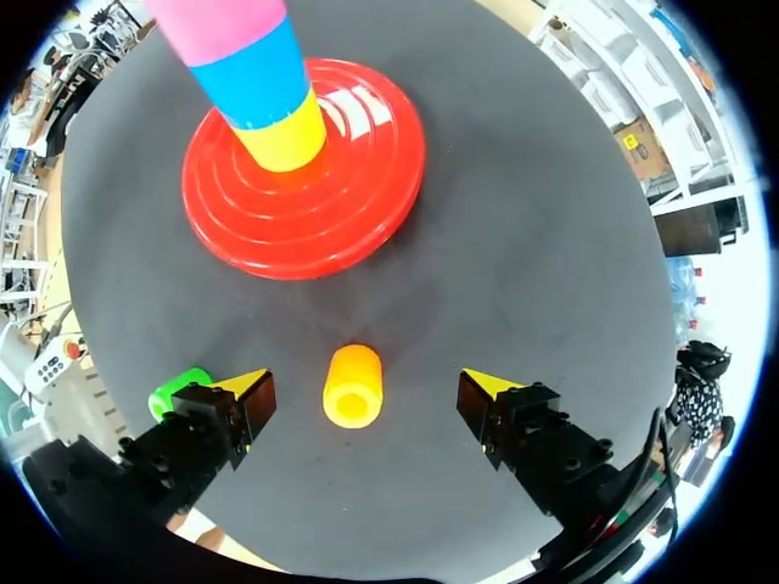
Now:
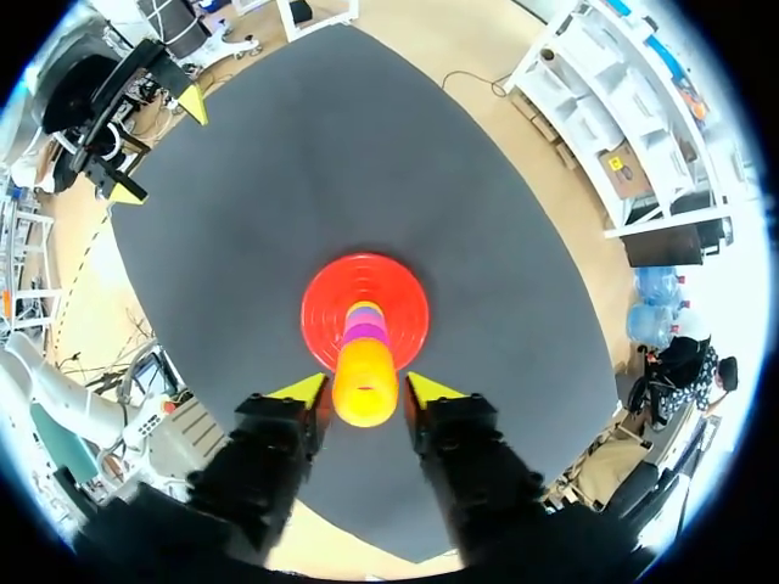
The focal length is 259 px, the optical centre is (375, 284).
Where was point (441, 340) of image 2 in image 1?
[447, 201]
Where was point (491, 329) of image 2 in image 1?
[540, 202]
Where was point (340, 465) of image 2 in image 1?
[243, 470]
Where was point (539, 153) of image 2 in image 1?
hidden
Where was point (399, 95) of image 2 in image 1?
out of view
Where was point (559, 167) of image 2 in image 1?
hidden
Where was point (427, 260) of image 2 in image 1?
[413, 78]
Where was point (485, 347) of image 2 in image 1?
[535, 235]
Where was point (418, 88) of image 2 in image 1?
out of view
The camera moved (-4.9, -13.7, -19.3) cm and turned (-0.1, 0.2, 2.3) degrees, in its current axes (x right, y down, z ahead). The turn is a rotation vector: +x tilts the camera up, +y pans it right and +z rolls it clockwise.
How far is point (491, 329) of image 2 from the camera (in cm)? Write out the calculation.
Match in image 1: (540, 202)
Lens distortion: too large to triangulate
Estimated depth ≈ 35.7 cm
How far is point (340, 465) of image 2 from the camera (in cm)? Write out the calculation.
Match in image 1: (243, 470)
Lens distortion: too large to triangulate
Estimated depth ≈ 35.0 cm
